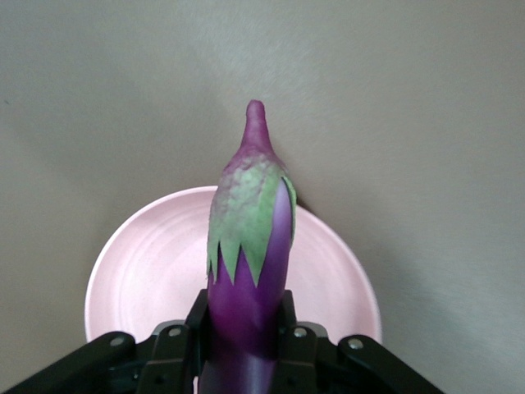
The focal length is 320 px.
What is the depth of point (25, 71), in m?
0.226
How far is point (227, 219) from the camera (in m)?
0.114
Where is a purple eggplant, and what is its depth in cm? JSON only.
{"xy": [252, 213], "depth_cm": 11.0}
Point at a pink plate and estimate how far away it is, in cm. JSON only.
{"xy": [148, 275], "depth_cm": 22.9}
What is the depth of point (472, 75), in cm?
19.8
